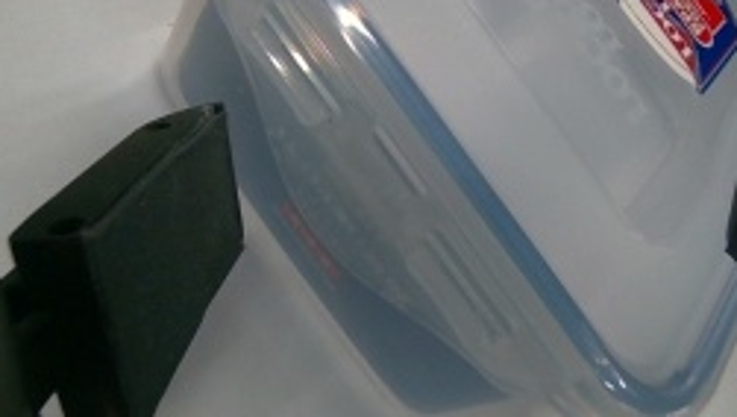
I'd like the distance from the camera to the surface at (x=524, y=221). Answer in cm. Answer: Estimated at 9.9cm.
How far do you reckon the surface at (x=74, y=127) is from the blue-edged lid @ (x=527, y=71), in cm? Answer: Somewhere around 9.5cm.
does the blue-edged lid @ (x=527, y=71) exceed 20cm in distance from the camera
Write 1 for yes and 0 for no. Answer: 0
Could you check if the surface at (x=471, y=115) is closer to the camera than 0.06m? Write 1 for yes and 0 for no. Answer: 0
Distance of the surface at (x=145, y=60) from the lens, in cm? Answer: About 15.4cm from the camera.
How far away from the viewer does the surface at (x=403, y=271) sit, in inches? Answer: Its depth is about 4.3in.
